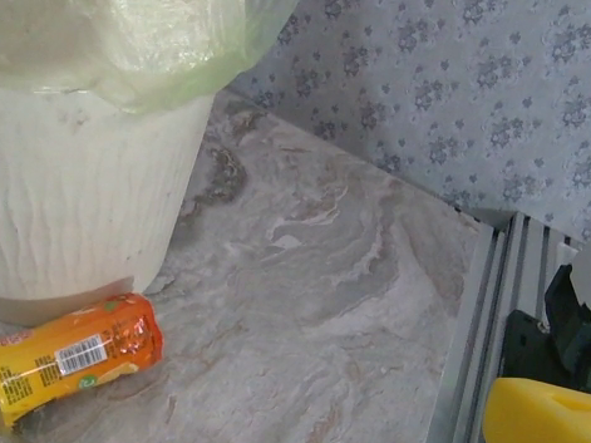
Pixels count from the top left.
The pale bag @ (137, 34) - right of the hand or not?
no
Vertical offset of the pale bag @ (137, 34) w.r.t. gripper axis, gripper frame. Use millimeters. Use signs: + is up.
52
